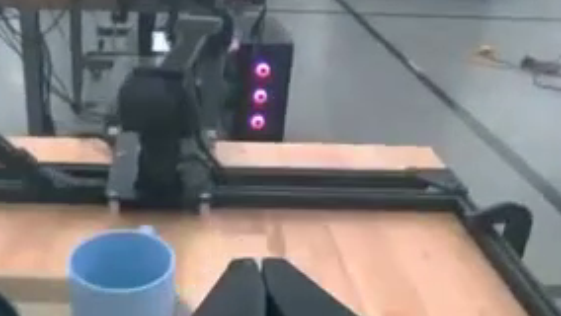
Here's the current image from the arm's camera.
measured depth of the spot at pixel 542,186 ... 2962 mm
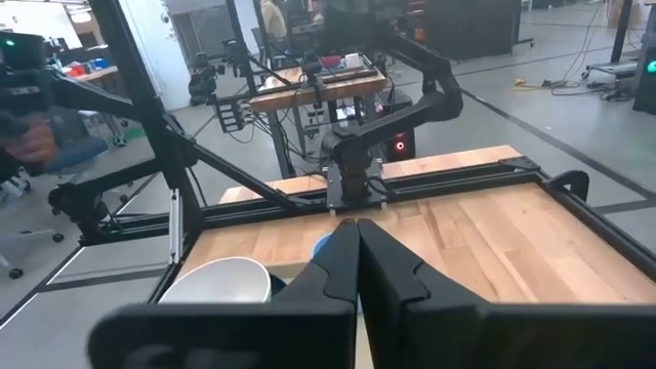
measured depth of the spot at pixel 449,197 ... 681 mm
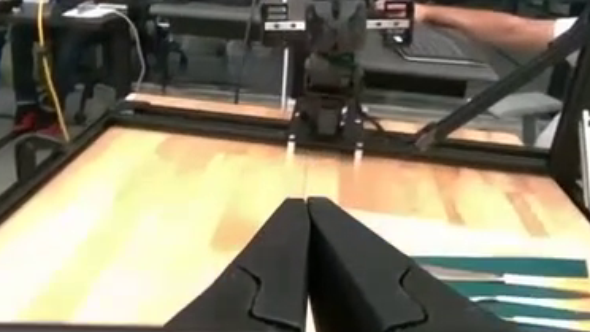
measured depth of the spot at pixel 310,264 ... 87 mm
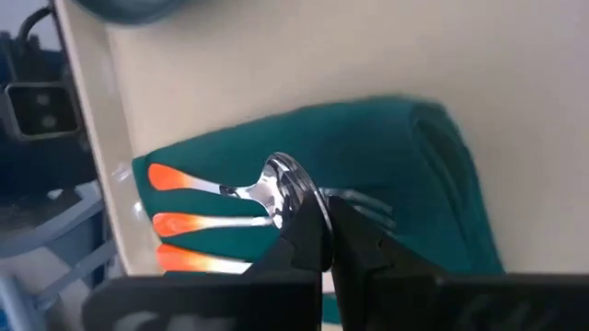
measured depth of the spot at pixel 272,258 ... 63 mm
